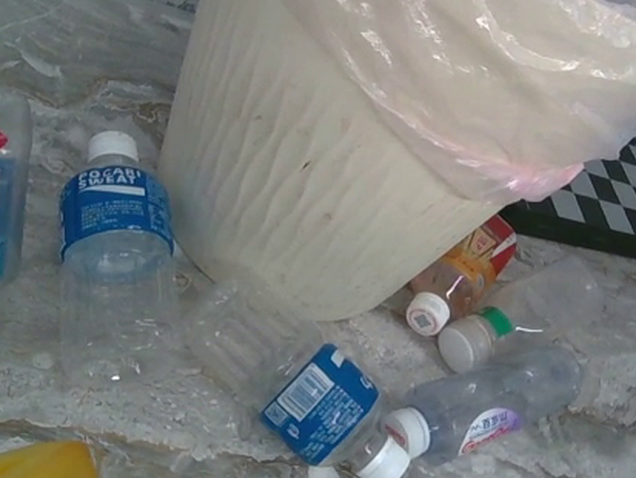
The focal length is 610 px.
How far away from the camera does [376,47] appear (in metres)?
0.246

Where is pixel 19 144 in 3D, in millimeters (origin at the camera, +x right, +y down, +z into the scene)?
(-174, -55, 374)

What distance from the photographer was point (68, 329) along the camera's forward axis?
1.104 feet

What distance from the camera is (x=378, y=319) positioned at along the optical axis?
0.475 m

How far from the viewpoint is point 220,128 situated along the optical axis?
1.123ft

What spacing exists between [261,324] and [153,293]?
0.204ft

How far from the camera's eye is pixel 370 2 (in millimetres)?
234

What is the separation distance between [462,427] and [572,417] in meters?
0.176

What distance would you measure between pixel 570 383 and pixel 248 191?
0.295 m

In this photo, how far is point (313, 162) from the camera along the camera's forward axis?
0.311 metres

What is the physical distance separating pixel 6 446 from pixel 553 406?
1.186 ft

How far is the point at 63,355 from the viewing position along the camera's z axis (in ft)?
1.103

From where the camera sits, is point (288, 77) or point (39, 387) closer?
point (288, 77)

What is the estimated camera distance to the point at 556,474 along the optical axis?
46.2 centimetres

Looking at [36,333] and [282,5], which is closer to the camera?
[282,5]

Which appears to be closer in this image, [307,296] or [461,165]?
[461,165]

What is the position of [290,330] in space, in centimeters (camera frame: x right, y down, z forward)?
(-1.6, 5.4, 36.3)

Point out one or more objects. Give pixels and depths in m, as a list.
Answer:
- blue-labelled bottle (325, 407): 0.346 m
- bin (333, 153): 0.300 m
